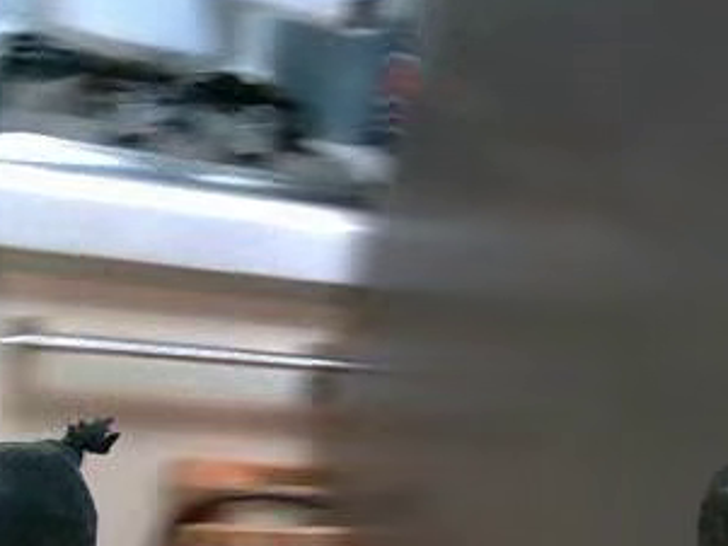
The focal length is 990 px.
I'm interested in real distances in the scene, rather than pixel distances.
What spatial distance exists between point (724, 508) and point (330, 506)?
50.8cm

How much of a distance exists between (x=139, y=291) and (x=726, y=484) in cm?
50.6

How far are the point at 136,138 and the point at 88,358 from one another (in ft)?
0.48

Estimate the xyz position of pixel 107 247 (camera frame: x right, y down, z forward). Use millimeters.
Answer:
(-144, -14, 553)

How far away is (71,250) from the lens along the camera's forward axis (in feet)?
1.79

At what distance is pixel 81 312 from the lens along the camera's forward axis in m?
0.57

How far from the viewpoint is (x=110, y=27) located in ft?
2.74

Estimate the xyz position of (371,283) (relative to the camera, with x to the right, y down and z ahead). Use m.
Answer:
(0.004, 0.007, 0.568)

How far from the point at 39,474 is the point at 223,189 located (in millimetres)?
529

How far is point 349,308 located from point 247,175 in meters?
0.11

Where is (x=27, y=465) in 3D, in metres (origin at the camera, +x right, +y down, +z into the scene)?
(-0.030, 0.017, 0.084)

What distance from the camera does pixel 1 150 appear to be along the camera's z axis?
1.869ft

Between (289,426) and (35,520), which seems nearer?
(35,520)

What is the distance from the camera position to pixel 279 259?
59.0 cm

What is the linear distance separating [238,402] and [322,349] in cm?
6.4

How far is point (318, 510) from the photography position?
59.9 cm

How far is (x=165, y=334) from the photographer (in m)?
0.59

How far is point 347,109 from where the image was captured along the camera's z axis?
3.222 ft

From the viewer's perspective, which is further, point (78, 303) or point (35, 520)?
point (78, 303)

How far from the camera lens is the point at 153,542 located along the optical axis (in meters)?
0.64
